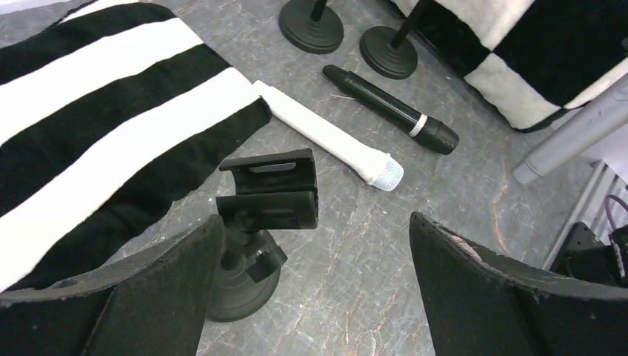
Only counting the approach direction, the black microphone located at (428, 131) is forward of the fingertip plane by 280 mm.
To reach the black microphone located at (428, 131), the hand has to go right.
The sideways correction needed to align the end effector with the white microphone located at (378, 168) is 79 mm to the right.
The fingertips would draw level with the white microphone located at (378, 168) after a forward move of 193 mm.
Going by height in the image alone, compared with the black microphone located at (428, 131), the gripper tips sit lower.
